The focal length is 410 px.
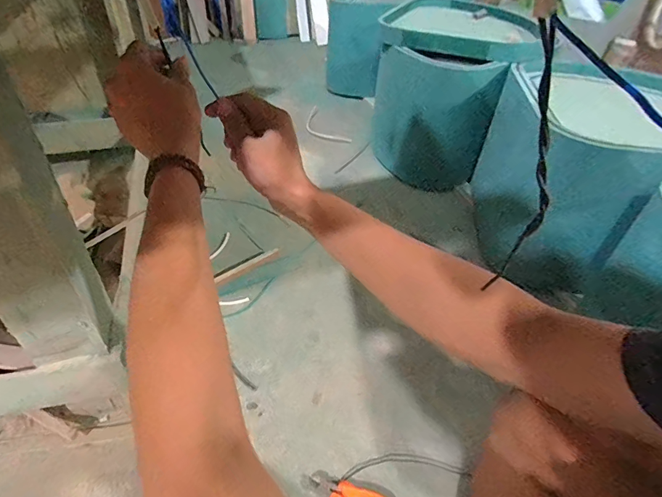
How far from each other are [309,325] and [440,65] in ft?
2.923

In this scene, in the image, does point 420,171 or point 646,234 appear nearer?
point 646,234

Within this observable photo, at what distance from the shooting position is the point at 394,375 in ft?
3.097

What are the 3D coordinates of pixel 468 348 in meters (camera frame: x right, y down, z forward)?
(0.119, 0.089, 0.366)

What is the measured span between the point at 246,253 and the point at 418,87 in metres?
0.787

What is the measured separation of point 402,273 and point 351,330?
2.181ft

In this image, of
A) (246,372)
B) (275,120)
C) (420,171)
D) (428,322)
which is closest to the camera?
(428,322)

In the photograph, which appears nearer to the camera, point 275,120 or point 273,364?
point 275,120

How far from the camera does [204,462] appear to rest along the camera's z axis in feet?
0.614

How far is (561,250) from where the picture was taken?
3.575 ft

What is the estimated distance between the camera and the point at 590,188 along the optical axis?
3.156 feet

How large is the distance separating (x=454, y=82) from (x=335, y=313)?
2.638ft

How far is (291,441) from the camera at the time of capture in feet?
2.674

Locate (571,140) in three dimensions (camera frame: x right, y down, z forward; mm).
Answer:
(504, -225, 915)

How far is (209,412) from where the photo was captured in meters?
0.212

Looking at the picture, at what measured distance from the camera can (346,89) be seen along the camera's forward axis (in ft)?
7.982

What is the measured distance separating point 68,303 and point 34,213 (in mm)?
173

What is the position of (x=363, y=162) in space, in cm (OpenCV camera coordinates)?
(12.9, -35.0, 170.0)

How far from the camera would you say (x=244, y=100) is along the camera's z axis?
0.416 m

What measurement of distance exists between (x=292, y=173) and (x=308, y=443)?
635 millimetres

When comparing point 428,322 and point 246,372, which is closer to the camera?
point 428,322

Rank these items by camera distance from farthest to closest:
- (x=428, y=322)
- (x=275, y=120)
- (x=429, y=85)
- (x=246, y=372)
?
1. (x=429, y=85)
2. (x=246, y=372)
3. (x=275, y=120)
4. (x=428, y=322)

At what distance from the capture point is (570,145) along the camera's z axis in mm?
922
